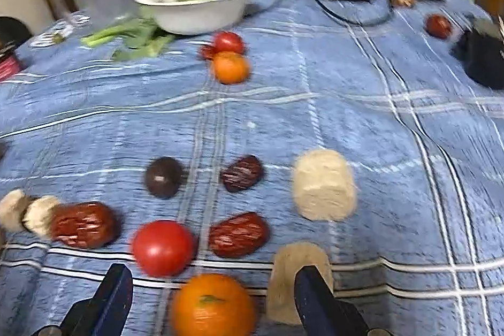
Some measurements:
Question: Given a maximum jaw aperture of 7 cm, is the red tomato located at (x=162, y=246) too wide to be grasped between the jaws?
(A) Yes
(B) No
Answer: B

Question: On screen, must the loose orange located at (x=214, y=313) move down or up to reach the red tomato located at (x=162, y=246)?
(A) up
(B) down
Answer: A

